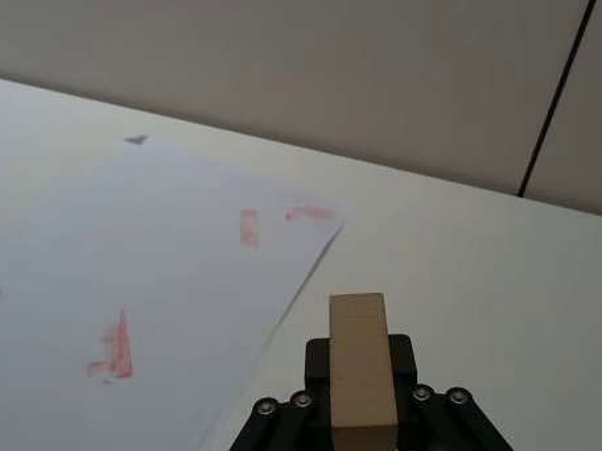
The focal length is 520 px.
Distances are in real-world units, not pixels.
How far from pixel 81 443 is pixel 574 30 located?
38.2 centimetres

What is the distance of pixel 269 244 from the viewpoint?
0.374 m

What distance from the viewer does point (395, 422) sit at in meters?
0.138

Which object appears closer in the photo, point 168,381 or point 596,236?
point 168,381

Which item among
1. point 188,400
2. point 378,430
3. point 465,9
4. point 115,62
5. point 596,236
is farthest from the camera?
point 115,62

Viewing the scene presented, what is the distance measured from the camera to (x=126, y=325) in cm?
32.2

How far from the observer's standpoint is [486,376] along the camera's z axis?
0.297 meters

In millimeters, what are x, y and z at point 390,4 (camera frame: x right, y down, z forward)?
(64, -158, 363)

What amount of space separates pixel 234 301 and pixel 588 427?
219mm

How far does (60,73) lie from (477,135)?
391 mm

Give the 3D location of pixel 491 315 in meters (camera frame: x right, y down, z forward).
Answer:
(0.124, 0.059, 0.330)

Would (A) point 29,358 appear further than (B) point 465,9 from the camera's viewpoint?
No

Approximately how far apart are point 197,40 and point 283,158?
0.397ft

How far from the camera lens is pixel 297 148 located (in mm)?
462

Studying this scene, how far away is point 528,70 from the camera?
14.10 inches

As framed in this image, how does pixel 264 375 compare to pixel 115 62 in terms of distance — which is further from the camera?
pixel 115 62

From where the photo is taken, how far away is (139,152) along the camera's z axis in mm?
449

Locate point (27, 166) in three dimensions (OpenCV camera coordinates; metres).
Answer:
(-0.218, -0.047, 0.431)

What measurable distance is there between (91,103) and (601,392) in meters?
0.477

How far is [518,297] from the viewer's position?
34.2 centimetres

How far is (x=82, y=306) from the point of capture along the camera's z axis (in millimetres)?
332

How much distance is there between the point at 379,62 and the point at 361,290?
0.579 ft

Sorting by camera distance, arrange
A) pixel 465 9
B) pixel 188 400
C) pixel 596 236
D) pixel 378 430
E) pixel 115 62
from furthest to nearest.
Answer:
1. pixel 115 62
2. pixel 596 236
3. pixel 465 9
4. pixel 188 400
5. pixel 378 430
